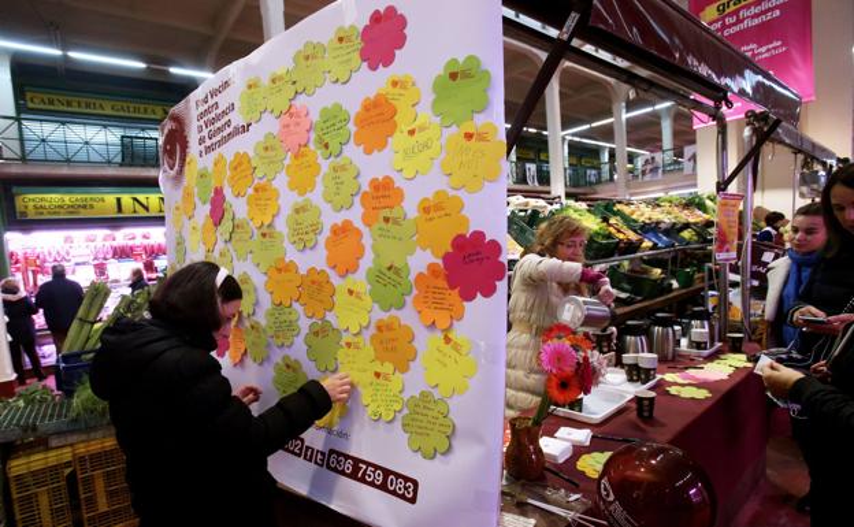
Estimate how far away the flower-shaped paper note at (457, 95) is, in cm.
92.4
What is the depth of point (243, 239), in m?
1.512
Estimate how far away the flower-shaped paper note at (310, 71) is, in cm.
124.8
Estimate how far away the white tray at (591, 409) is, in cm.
212.9
